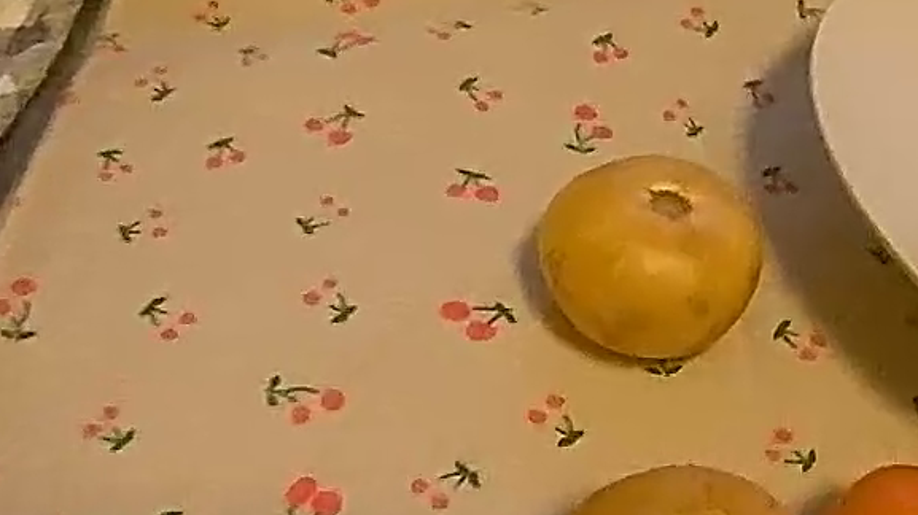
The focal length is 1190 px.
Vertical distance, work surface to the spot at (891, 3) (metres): 0.039
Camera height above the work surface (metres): 0.214
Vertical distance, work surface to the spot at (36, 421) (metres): 0.000
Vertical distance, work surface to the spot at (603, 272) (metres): 0.026
